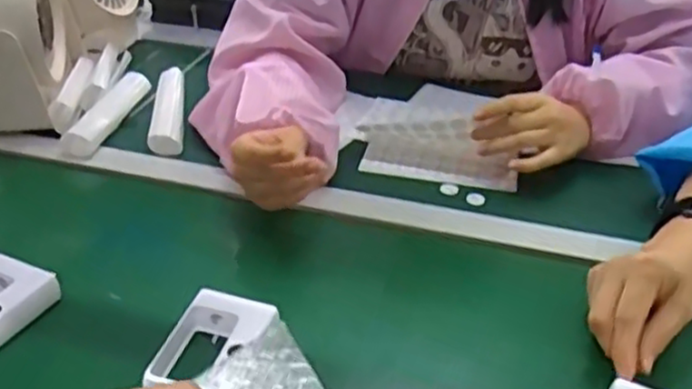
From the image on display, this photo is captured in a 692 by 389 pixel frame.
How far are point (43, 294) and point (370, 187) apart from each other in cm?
31.9

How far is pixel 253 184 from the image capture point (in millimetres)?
622

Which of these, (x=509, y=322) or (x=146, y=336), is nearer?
(x=146, y=336)

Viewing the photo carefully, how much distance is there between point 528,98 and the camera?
69.8 centimetres

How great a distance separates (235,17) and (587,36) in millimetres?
433

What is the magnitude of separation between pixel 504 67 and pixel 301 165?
1.300ft

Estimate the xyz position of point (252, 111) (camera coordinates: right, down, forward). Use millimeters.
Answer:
(-91, -81, 690)

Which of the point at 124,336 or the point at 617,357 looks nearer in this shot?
the point at 617,357

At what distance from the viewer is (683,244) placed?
0.56 meters

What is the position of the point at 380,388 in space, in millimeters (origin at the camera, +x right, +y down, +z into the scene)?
(47, 266, 973)

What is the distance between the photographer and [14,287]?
1.786 feet

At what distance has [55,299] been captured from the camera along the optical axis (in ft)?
1.85

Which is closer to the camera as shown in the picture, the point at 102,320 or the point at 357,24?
the point at 102,320

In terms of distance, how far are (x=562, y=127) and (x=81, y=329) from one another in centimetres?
48.4

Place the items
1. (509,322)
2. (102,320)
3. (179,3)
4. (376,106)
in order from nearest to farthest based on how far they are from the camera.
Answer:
(102,320)
(376,106)
(509,322)
(179,3)

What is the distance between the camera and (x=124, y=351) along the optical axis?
58.1 centimetres

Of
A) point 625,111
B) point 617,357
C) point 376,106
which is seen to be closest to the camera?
point 617,357

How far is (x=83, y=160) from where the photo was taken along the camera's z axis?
740 mm

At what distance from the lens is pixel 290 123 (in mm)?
675

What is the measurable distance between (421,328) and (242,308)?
487 mm

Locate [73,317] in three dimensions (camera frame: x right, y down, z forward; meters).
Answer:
(-0.216, 0.097, 0.563)

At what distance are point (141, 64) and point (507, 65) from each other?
1.663 feet

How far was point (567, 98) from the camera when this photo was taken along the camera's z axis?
756 millimetres
